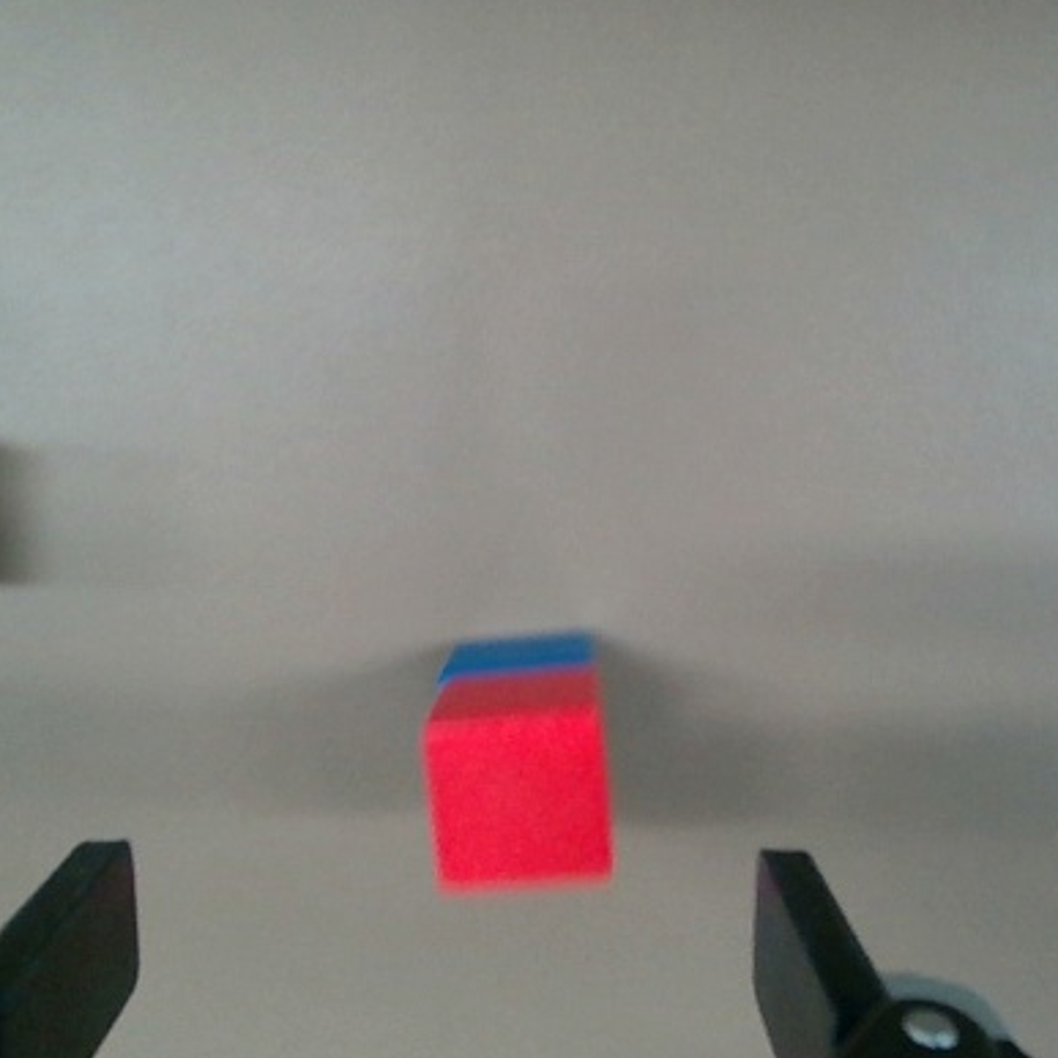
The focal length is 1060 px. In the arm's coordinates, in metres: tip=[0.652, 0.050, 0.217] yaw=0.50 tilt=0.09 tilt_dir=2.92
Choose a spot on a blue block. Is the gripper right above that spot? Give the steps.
Blue block: at (553, 649)
Where the gripper would land: (534, 622)
Error right in the picture ≈ 0.008 m
Error up in the picture ≈ -0.006 m
Picture right, in the arm's axes = (cos(yaw), sin(yaw)) = (cos(0.50), sin(0.50)) = (0.878, 0.479)
Picture up, in the arm's axes = (-sin(yaw), cos(yaw)) = (-0.479, 0.878)
Move = error right · picture right + error up · picture up = 0.008 · (0.878, 0.479) + (-0.006) · (-0.479, 0.878) = (0.010, -0.001) m
Target = tip + move = (0.652, 0.050) + (0.010, -0.001) = (0.662, 0.049) m
Distance to move = √(0.010² + (-0.001)²) = 0.010 m
Lined up (within 0.02 m)? 0.010 < 0.02, so yes
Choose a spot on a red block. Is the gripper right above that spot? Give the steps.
Red block: at (509, 739)
Where the gripper would land: (534, 622)
Error right in the picture ≈ -0.001 m
Error up in the picture ≈ -0.015 m
Picture right, in the arm's axes = (cos(yaw), sin(yaw)) = (cos(0.50), sin(0.50)) = (0.878, 0.479)
Picture up, in the arm's axes = (-sin(yaw), cos(yaw)) = (-0.479, 0.878)
Move = error right · picture right + error up · picture up = -0.001 · (0.878, 0.479) + (-0.015) · (-0.479, 0.878) = (0.006, -0.014) m
Target = tip + move = (0.652, 0.050) + (0.006, -0.014) = (0.658, 0.036) m
Distance to move = √(0.006² + (-0.014)²) = 0.015 m
Lined up (within 0.02 m)? 0.015 < 0.02, so yes
